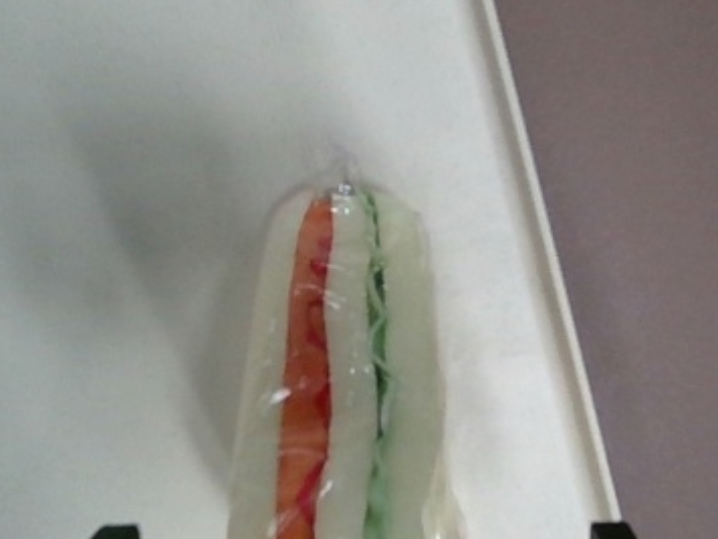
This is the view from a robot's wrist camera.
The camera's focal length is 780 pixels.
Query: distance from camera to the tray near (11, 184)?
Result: 0.261 meters
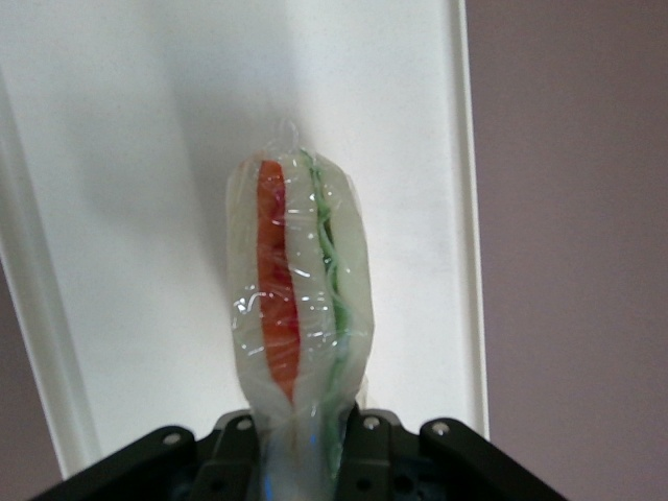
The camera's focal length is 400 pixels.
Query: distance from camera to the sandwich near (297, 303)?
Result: 0.133 meters
